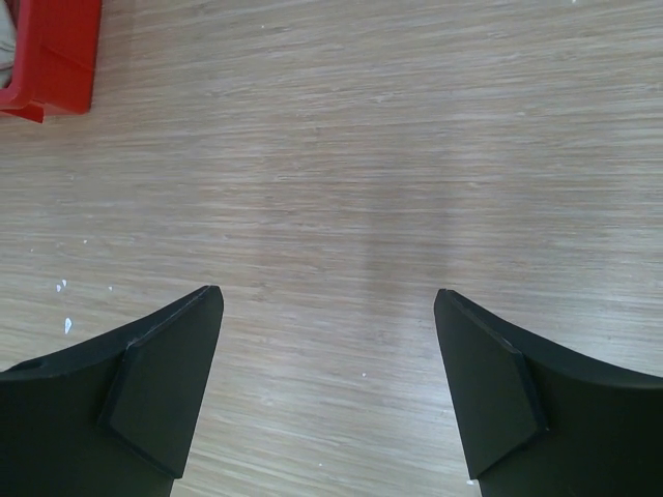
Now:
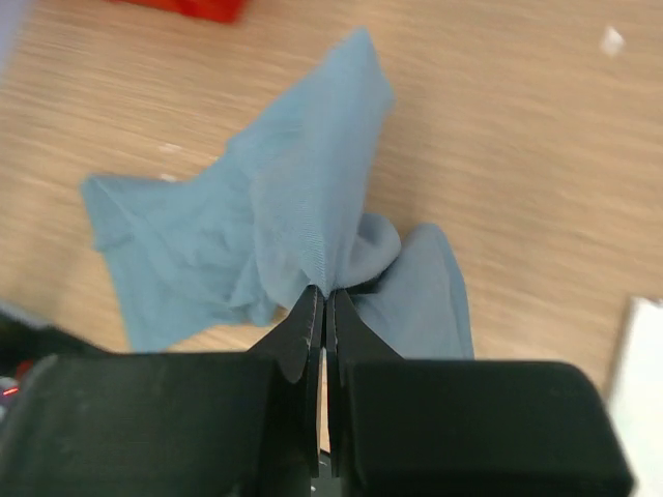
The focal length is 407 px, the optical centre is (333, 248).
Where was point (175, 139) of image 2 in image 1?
[69, 272]
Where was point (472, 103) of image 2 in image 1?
[401, 136]
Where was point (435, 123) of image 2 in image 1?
[357, 180]
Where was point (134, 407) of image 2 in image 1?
on the gripper
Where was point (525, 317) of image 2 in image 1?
hidden
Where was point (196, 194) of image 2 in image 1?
hidden
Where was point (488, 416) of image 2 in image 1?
on the gripper
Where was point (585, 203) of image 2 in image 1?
[604, 252]
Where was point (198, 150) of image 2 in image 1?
[95, 281]
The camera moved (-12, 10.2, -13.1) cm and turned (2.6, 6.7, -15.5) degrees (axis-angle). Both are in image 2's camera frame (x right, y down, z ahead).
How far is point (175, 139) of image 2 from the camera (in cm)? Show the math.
Same point in image 1: (69, 272)
Lens distortion: small
Corrected for the turn = (69, 272) rotated by (-2.6, -6.7, 15.5) degrees = (-3, 209)
Disparity in x = -3 - 175 = -178 px
Pixels from centre = -3 - 333 = -336 px
Depth = (focal length · move right - pixels from centre · move ahead) / disparity = (407 · (-12) - (-336) · (-13.1)) / (-178) = (-4884 - 4401.6) / (-178) = -9285.6 / (-178) = 52.2 cm
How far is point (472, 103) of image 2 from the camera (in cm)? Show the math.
Same point in image 1: (401, 136)
Lens distortion: small
Corrected for the turn = (401, 136) rotated by (-2.6, -6.7, 15.5) degrees = (377, 172)
Disparity in x = 377 - 472 = -95 px
Pixels from centre = 377 - 333 = 44 px
Depth = (focal length · move right - pixels from centre · move ahead) / disparity = (407 · (-12) - 44 · (-13.1)) / (-95) = (-4884 - (-576.4)) / (-95) = -4307.6 / (-95) = 45.3 cm
